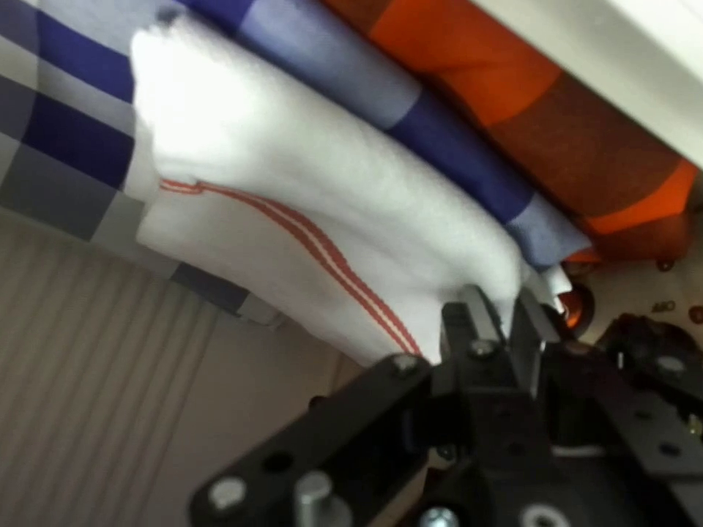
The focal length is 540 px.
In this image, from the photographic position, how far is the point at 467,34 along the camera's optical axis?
0.407 feet

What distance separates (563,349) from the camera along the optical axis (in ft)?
0.412

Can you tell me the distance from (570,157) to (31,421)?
0.301m

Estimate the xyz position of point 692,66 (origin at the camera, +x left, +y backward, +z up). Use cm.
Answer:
(-6.9, -10.4, 4.0)

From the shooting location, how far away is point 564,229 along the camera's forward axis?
150 millimetres

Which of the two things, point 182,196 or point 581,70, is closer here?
point 581,70

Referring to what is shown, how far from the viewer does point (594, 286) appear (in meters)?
0.182

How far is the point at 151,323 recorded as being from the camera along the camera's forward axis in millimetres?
330

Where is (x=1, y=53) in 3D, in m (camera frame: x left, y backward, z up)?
(0.123, -0.202, 0.075)

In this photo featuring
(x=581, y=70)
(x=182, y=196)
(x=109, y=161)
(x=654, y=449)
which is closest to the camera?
(x=654, y=449)

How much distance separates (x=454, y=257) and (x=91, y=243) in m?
0.220

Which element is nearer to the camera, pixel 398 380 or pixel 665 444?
pixel 665 444

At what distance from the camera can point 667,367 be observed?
114mm

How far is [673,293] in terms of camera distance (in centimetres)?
15.7

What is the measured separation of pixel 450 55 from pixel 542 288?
7.5 cm

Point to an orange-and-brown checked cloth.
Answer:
(542, 139)

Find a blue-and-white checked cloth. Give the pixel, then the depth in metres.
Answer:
[74, 124], 0.242 metres

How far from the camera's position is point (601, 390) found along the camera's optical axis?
10.3 cm

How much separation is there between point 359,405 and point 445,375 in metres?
0.028
